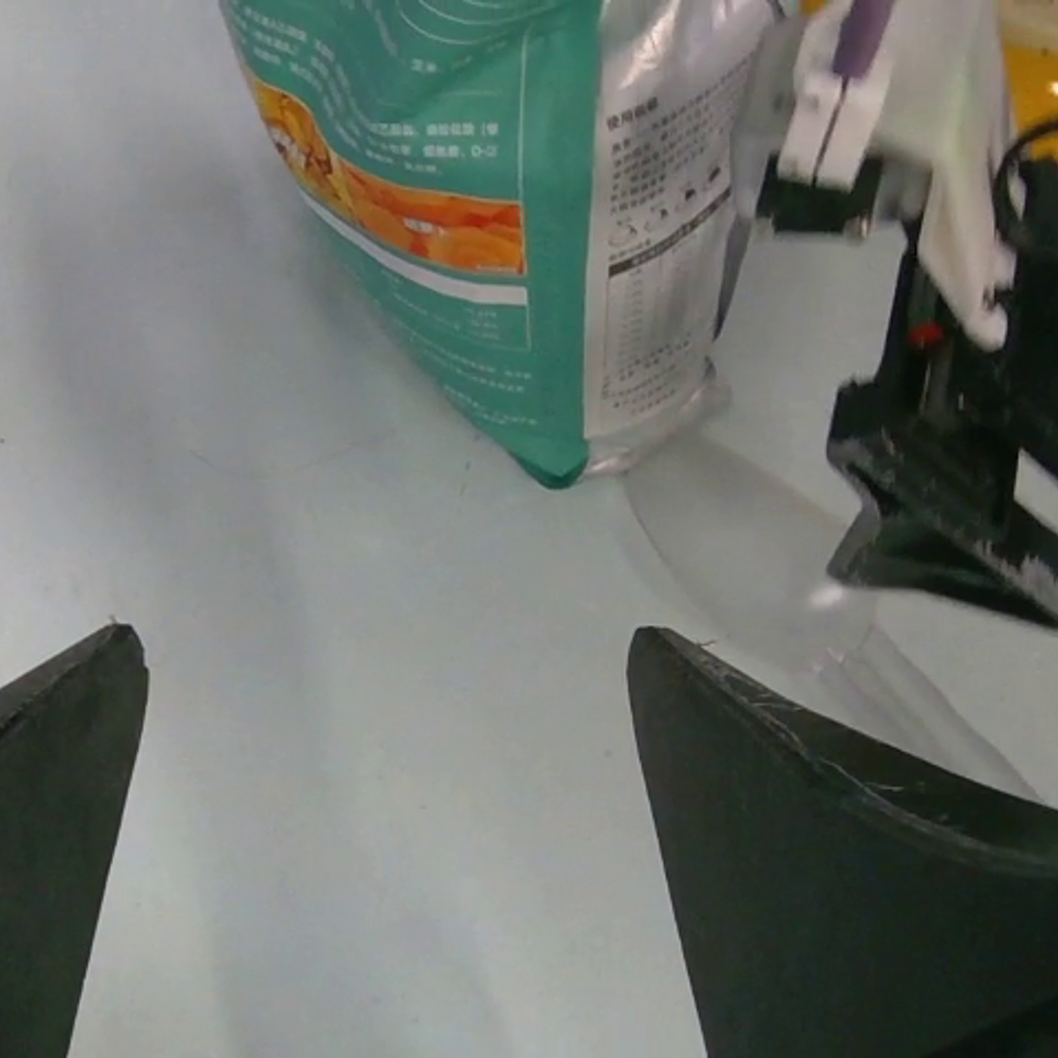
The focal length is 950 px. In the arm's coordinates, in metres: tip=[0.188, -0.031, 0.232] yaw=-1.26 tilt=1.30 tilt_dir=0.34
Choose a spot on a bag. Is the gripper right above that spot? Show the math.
Bag: at (497, 131)
Where the gripper would land: (456, 819)
Offset right in the picture ≈ 0.027 m
Offset up in the picture ≈ 0.152 m
Picture right, in the arm's axes = (cos(yaw), sin(yaw)) = (cos(-1.26), sin(-1.26)) = (0.306, -0.952)
Picture up, in the arm's axes = (-sin(yaw), cos(yaw)) = (0.952, 0.306)
Move = offset right × picture right + offset up × picture up = 0.027 × (0.306, -0.952) + 0.152 × (0.952, 0.306) = (0.153, 0.021) m
Goal = tip + move = (0.188, -0.031) + (0.153, 0.021) = (0.341, -0.010) m
Distance to move = √(0.153² + 0.021²) = 0.154 m
Lined up (within 0.02 m)? 0.154 ≥ 0.02, so no
